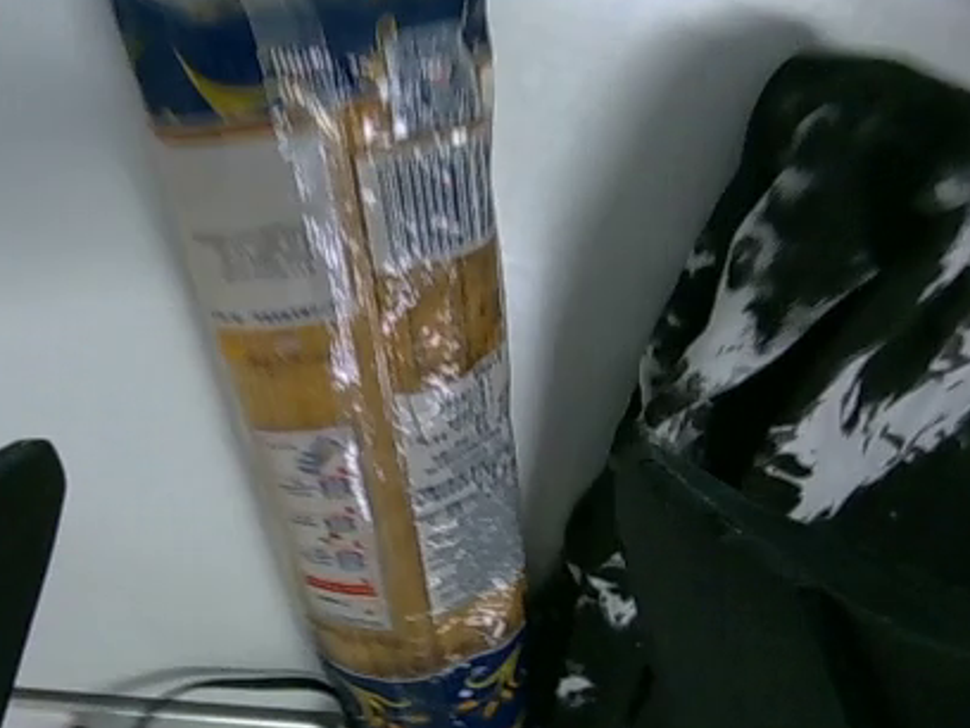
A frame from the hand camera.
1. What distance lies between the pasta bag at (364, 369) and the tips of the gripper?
About 9.2 cm
